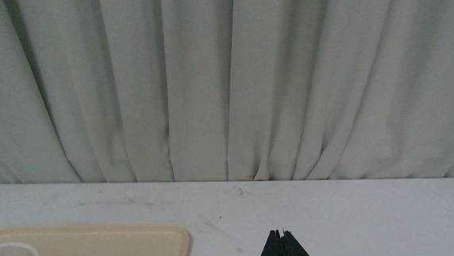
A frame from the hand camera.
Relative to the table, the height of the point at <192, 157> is 7 cm.
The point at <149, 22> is 29 cm above the table.
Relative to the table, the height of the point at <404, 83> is 20 cm.
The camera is 34 cm above the table.
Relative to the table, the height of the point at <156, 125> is 13 cm.
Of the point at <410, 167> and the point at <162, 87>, the point at <410, 167> is lower.
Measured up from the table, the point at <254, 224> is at 0 cm.
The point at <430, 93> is 19 cm above the table.
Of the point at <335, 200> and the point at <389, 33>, the point at <335, 200> is lower.
